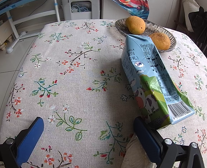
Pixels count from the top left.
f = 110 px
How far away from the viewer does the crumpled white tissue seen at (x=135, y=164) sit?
The camera is separated from the crumpled white tissue seen at (x=135, y=164) by 2.9 inches.
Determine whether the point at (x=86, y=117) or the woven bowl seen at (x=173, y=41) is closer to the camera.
In this photo, of the point at (x=86, y=117) and the woven bowl seen at (x=173, y=41), the one closer to the camera is the point at (x=86, y=117).
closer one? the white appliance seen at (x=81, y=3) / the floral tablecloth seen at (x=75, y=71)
Of the white appliance seen at (x=81, y=3) and the floral tablecloth seen at (x=75, y=71), the camera is closer to the floral tablecloth.
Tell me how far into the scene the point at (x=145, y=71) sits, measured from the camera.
The distance from the camera to the point at (x=145, y=71) is 4.4 inches.
